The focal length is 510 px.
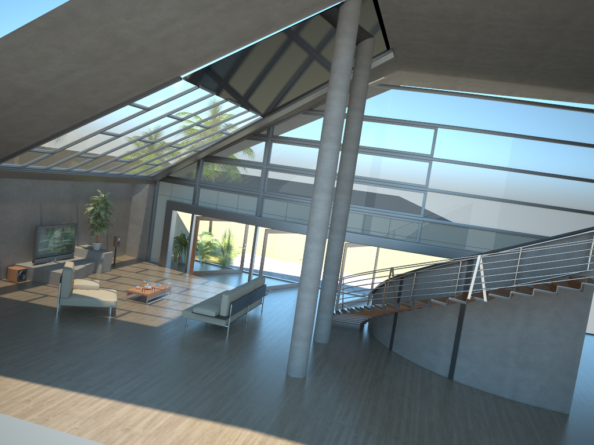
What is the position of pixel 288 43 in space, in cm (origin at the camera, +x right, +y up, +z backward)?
(-16, 346, -994)

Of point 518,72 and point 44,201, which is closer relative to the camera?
point 518,72

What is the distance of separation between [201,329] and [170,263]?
7.20 meters

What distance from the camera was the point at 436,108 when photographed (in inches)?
585

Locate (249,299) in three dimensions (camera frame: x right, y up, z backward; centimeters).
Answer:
(-115, -187, -1251)

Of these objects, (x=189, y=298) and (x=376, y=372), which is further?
(x=189, y=298)

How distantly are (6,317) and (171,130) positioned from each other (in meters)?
5.60

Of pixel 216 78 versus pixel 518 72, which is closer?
pixel 216 78

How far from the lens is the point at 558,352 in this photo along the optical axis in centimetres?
965

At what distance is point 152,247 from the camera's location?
18149 mm

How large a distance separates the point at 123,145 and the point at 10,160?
2573mm

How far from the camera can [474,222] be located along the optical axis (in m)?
14.9

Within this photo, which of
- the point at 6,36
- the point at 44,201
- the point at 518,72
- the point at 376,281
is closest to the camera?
the point at 6,36

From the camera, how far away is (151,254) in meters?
18.2

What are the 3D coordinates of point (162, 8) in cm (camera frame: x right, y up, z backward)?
(-190, 300, -723)

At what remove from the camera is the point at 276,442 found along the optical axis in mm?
7136

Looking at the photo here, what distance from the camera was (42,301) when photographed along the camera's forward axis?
1194cm

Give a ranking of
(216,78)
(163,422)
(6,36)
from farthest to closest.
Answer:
(216,78) > (163,422) > (6,36)

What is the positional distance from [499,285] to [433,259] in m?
20.7

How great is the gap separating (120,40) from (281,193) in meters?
8.85

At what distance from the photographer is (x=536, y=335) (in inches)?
384

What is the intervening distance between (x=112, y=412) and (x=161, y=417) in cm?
69

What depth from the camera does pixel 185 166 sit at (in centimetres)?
1700
